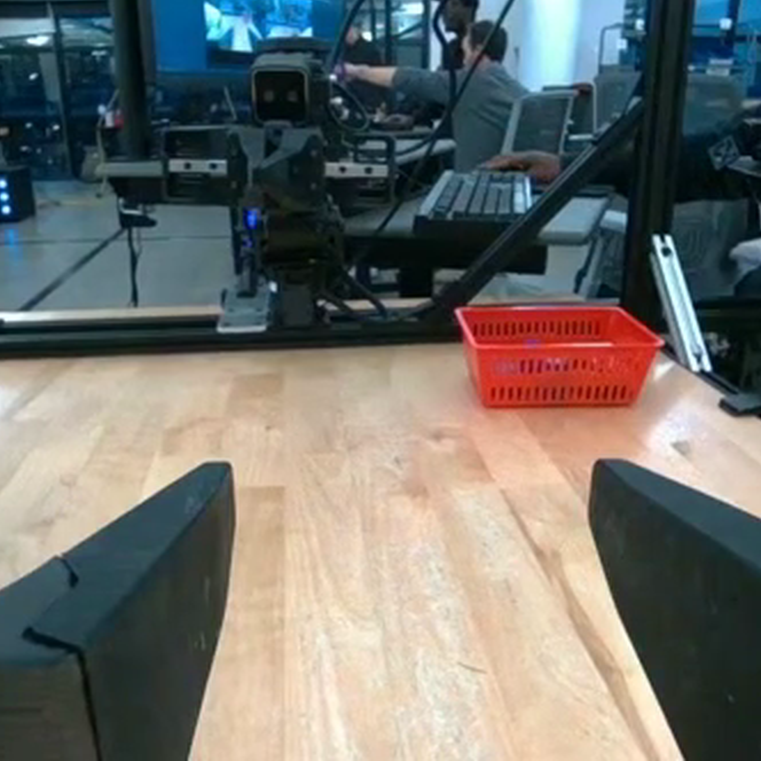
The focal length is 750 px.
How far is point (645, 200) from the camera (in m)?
0.737
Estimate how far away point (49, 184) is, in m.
5.016
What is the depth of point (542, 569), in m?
0.397
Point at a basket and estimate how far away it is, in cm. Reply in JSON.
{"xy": [555, 356], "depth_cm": 58.6}
